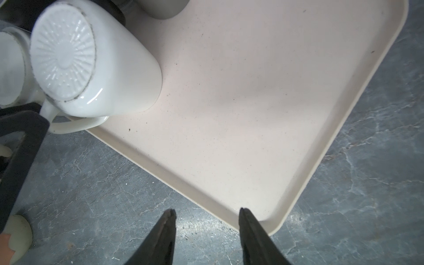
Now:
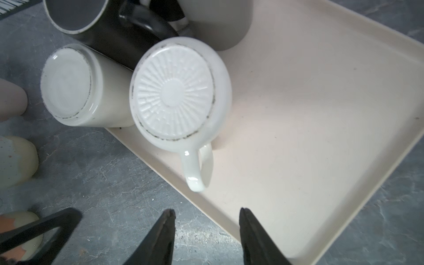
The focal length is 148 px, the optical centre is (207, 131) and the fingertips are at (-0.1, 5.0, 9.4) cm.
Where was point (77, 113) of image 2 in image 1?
[17, 97]
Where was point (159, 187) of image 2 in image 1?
[130, 171]
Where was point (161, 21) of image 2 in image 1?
out of view
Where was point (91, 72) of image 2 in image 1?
[23, 52]
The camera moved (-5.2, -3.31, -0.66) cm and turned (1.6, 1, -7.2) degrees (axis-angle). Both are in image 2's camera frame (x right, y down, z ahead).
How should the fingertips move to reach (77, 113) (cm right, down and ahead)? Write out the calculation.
Match in image 1: (17, 97)
Lens distortion: small
With the camera's turn undone = (17, 97) rotated by (-1.6, -1, 7.2) degrees = (17, 77)
Shift in x = 17 - 77 = -60 px
Pixels from centre = 17 - 207 = -190 px
Depth = (focal length * move right - pixels from centre * move ahead) / shift = (148 * (-5.2) - (-190) * (-0.66)) / (-60) = (-769.6 - 125.4) / (-60) = -895 / (-60) = 14.9 cm
Right of the camera = (x - centre x) * depth / focal length = (77 - 207) * 14.9 / 148 = -13.1 cm
Down from the camera = (y - centre y) * depth / focal length = (113 - 131) * 14.9 / 148 = -1.8 cm
Offset = (right, down, depth) - fingertips = (-13.1, -1.8, 14.9) - (-0.1, 5.0, 9.4) = (-13.0, -6.8, 5.5) cm
Would the fingertips close on that exact spot? no
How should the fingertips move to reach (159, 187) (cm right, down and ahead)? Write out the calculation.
Match in image 1: (130, 171)
Lens distortion: small
With the camera's turn undone = (130, 171) rotated by (-1.6, -1, 7.2) degrees = (121, 166)
Shift in x = 121 - 159 = -38 px
Pixels from centre = 121 - 207 = -86 px
Depth = (focal length * move right - pixels from centre * move ahead) / shift = (148 * (-5.2) - (-86) * (-0.66)) / (-38) = (-769.6 - 56.76) / (-38) = -826.36 / (-38) = 21.7 cm
Right of the camera: about -7.0 cm
Down from the camera: about 7.7 cm
Offset = (right, down, depth) - fingertips = (-7.0, 7.7, 21.7) - (-0.1, 5.0, 9.4) = (-6.9, 2.7, 12.3) cm
Would the fingertips close on that exact spot? no
